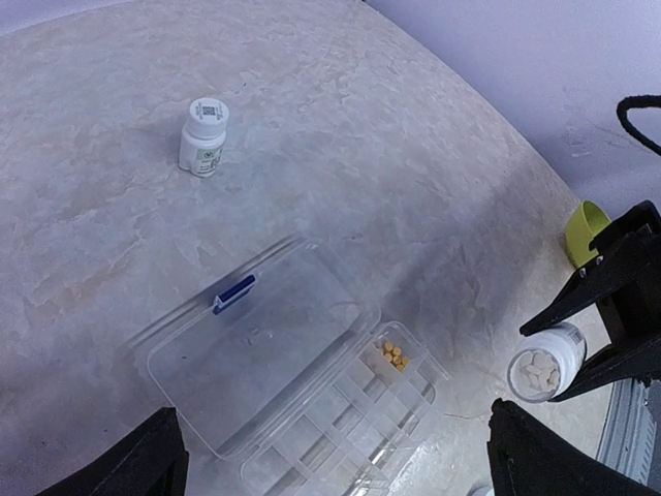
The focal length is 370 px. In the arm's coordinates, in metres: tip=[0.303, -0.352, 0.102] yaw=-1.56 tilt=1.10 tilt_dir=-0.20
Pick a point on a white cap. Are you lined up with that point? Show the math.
White cap: at (208, 118)
Where the gripper would land if lowered straight down: (264, 446)
Offset right in the image ≈ -0.062 m
Offset up in the image ≈ 0.167 m
Image right, in the arm's axes = (cos(yaw), sin(yaw)) = (cos(-1.56), sin(-1.56)) = (0.011, -1.000)
Image up, in the arm's axes = (-sin(yaw), cos(yaw)) = (1.000, 0.011)
Move = offset right · image right + offset up · image up = -0.062 · (0.011, -1.000) + 0.167 · (1.000, 0.011) = (0.166, 0.064) m
New position = tip + move = (0.303, -0.352) + (0.166, 0.064) = (0.469, -0.288) m
Length of the move = √(0.166² + 0.064²) = 0.178 m
Lined up (within 0.02 m)? 0.178 ≥ 0.02, so no
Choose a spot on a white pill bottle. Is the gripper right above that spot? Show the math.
White pill bottle: at (544, 366)
Where the gripper would land if lowered straight down: (264, 446)
Offset right in the image ≈ 0.095 m
Offset up in the image ≈ 0.021 m
Image right, in the arm's axes = (cos(yaw), sin(yaw)) = (cos(-1.56), sin(-1.56)) = (0.011, -1.000)
Image up, in the arm's axes = (-sin(yaw), cos(yaw)) = (1.000, 0.011)
Move = offset right · image right + offset up · image up = 0.095 · (0.011, -1.000) + 0.021 · (1.000, 0.011) = (0.022, -0.095) m
New position = tip + move = (0.303, -0.352) + (0.022, -0.095) = (0.325, -0.447) m
Length of the move = √(0.022² + (-0.095)²) = 0.098 m
Lined up (within 0.02 m)? 0.098 ≥ 0.02, so no
